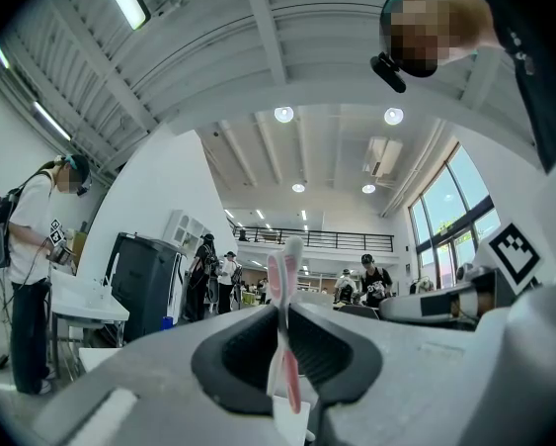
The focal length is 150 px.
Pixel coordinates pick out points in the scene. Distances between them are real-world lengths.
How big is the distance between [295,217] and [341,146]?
370.5 cm

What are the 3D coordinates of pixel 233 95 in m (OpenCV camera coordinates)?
(-0.412, -1.195, 1.126)

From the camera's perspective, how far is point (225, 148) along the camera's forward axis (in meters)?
5.767

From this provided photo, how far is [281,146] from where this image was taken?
555.3 cm

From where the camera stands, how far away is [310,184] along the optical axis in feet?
22.877

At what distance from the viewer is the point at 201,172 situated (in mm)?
3154

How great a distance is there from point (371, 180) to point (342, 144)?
214.4cm

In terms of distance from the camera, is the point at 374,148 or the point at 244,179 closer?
the point at 374,148

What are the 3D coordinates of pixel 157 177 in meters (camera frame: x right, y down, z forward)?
(-1.989, -0.770, 2.030)

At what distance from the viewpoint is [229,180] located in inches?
300.27

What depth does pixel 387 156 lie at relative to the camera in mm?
3905

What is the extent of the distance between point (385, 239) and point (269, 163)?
609.9 cm

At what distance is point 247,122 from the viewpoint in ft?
15.401

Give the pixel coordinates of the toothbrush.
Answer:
(282, 279)

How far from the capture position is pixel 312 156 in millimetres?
5573

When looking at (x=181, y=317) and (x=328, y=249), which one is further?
(x=328, y=249)

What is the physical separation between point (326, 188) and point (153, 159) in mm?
6788

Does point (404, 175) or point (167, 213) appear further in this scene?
point (404, 175)
